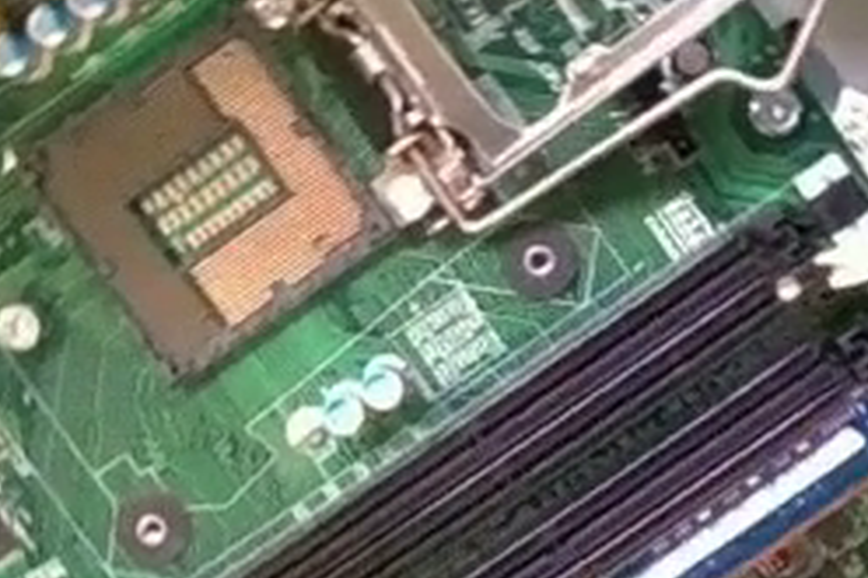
<question>What's the grasp width for the CPU socket?
A: 39 mm B: 20 mm</question>
<answer>A: 39 mm</answer>
<question>How much is the distance from the CPU socket seen at [222, 176] to the ram seen at [747, 537]?
A: 97 mm B: 380 mm C: 240 mm D: 152 mm</question>
<answer>A: 97 mm</answer>
<question>Say the depth of the CPU socket.
A: 108 mm B: 216 mm C: 54 mm D: 431 mm</question>
<answer>B: 216 mm</answer>
<question>How far does the camera sit from the ram?
A: 287 mm B: 192 mm</question>
<answer>B: 192 mm</answer>
